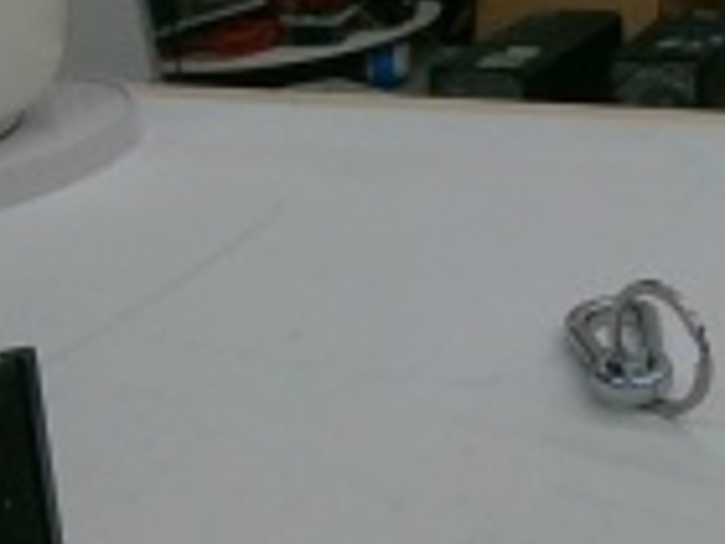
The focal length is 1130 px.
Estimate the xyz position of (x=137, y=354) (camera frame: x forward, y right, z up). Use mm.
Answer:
(301, -58, -22)

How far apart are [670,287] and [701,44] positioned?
156.7 centimetres

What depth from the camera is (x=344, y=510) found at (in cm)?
22.4

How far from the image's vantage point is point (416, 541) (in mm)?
211

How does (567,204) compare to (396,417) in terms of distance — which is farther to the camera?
(567,204)

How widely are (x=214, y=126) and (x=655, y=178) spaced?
0.664 feet

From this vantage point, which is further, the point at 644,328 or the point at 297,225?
the point at 297,225

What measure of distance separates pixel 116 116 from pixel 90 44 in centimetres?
213.3

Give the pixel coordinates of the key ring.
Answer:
(644, 349)

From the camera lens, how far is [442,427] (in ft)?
0.811

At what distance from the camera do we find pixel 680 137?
401 mm

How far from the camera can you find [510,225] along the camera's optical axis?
0.348 m

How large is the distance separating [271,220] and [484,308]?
10.5 centimetres

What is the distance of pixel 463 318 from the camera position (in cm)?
29.4

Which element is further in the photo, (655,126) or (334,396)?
(655,126)

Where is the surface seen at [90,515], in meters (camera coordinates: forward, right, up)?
(0.235, -0.055, -0.050)

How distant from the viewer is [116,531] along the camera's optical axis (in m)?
0.229

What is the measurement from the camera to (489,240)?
1.113 ft
